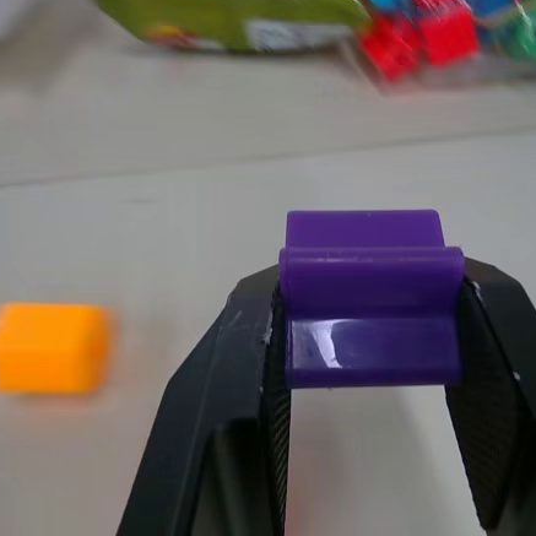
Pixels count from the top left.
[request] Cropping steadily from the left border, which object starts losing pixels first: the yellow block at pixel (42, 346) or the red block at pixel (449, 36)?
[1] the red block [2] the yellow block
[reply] 2
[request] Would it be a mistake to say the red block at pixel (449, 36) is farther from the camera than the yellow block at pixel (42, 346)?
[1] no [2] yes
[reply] 1
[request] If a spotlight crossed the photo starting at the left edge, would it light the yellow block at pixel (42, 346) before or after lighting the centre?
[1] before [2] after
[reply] 1
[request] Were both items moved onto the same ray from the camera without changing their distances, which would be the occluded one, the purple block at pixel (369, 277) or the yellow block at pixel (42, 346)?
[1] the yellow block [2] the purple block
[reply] 1
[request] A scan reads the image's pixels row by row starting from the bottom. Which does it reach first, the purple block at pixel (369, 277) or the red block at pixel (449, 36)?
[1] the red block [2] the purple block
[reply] 2
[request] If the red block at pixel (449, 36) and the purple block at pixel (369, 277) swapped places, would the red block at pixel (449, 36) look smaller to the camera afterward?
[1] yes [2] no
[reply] 2
